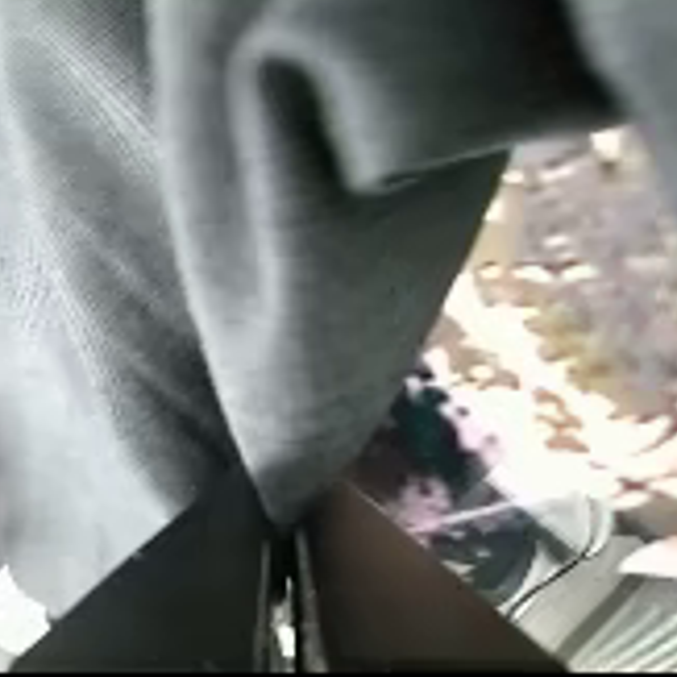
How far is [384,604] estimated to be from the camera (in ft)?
0.355

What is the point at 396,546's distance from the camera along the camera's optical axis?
0.125 m

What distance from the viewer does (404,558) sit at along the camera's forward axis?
0.124 metres

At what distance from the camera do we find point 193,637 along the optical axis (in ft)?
0.327

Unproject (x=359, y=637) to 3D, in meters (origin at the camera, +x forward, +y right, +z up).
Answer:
(0.102, 0.002, -0.032)

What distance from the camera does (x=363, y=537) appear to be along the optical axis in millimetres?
128

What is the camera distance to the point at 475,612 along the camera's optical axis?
0.108 metres

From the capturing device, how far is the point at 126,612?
0.341 feet

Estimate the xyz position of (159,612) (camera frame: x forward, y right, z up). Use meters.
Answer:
(0.104, -0.020, -0.031)

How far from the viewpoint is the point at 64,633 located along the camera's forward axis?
99mm

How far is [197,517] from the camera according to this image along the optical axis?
134 millimetres
